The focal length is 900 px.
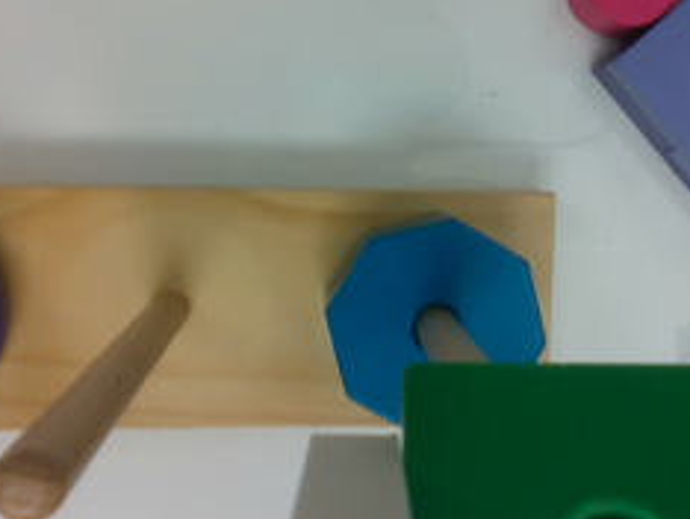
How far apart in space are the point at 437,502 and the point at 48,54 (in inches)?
10.76

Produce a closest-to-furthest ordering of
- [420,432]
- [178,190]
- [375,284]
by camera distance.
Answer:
1. [420,432]
2. [375,284]
3. [178,190]

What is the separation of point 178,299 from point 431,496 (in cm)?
22.5

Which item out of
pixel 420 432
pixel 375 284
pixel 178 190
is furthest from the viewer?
pixel 178 190

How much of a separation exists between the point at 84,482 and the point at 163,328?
3.91 inches

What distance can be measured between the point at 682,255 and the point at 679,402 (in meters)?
0.253

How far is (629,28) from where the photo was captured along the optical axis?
31.0cm

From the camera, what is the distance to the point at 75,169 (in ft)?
1.089

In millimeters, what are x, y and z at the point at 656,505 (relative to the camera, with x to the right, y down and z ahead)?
(34, 27, 99)

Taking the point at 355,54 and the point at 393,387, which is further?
the point at 355,54

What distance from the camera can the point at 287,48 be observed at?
12.93 inches

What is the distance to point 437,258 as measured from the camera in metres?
0.293

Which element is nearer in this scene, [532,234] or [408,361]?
[408,361]

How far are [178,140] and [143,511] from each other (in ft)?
0.458

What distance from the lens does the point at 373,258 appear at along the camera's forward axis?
11.53 inches

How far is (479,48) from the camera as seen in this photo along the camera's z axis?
33.0cm

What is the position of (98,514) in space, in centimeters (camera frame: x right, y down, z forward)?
(-9.2, 9.5, 34.8)

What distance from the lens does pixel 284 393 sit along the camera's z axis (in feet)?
1.073

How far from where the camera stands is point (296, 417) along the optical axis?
0.328m

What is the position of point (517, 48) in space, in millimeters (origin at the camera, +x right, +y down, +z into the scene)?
(64, -78, 331)

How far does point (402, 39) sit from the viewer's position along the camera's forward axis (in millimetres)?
329
